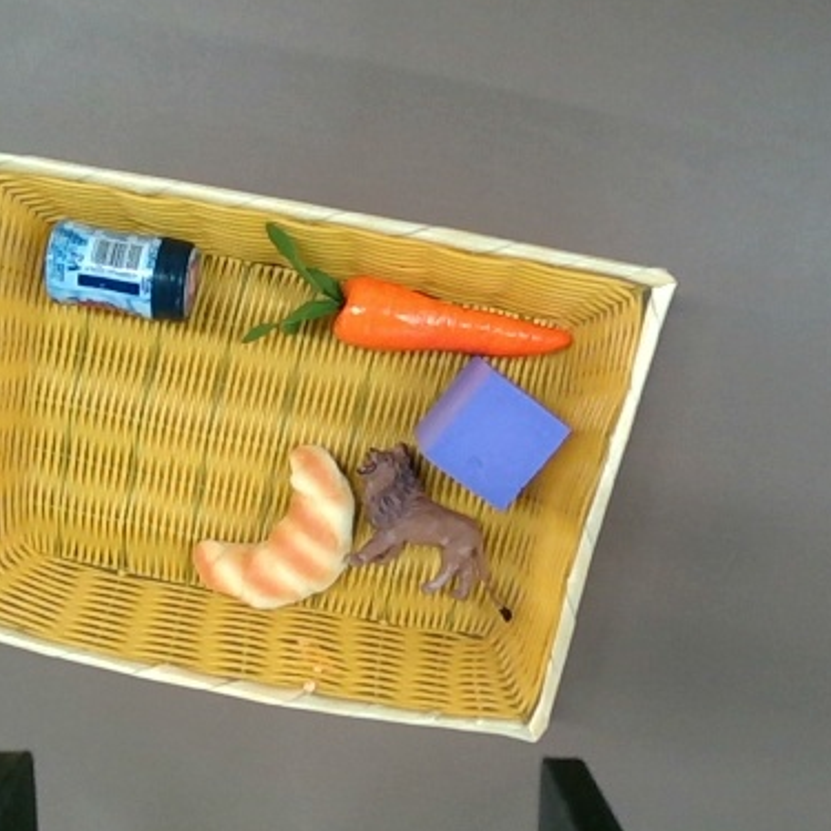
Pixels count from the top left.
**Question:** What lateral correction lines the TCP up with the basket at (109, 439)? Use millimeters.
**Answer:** left 143

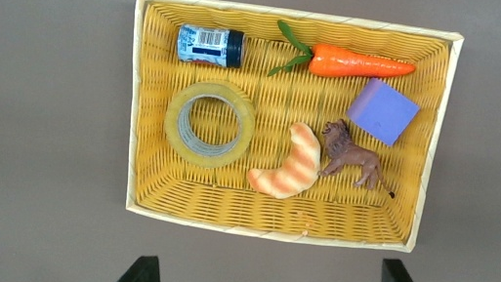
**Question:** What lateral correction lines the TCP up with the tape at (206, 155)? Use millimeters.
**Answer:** left 107

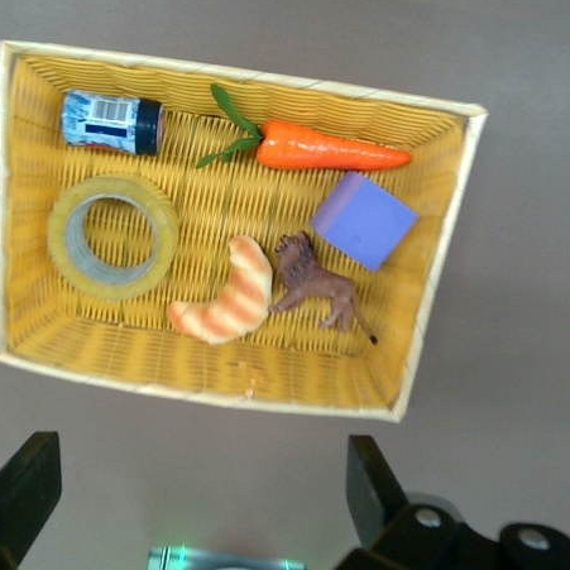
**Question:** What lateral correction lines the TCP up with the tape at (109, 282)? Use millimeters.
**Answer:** left 107

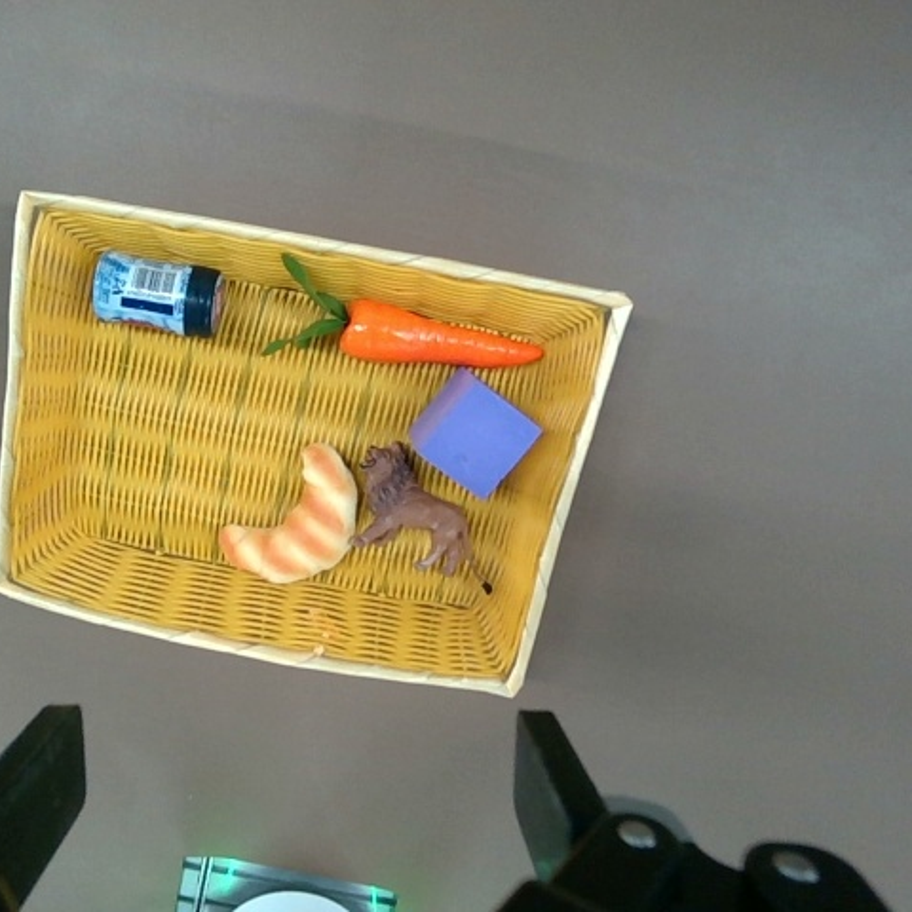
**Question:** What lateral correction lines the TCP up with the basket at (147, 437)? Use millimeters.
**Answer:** left 143

